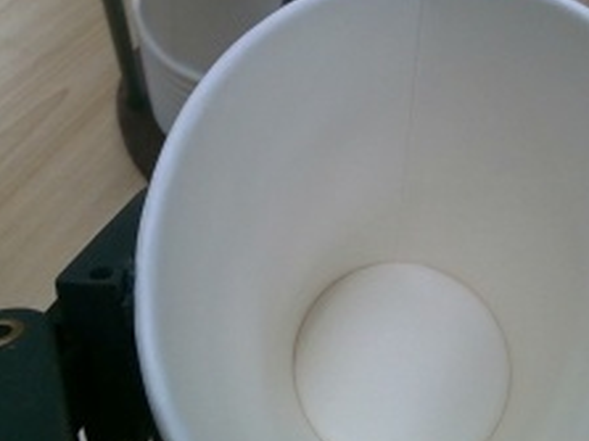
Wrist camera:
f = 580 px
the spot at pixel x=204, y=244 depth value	76 mm.
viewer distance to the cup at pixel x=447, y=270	123 mm.
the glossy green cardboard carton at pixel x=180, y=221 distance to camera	No glossy green cardboard carton in view.
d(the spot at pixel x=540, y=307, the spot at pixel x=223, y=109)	62 mm.
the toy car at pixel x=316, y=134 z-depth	Not found.
